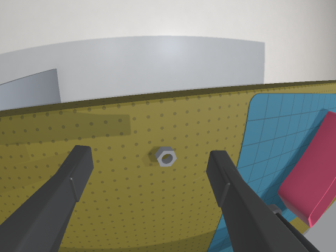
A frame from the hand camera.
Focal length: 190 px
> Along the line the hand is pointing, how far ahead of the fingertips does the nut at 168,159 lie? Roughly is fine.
Along where the gripper points, the separation between its tips and the nut at 168,159 is 5 cm.
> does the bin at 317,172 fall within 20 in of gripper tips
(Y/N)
Y
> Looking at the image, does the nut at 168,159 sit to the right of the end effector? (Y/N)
Y
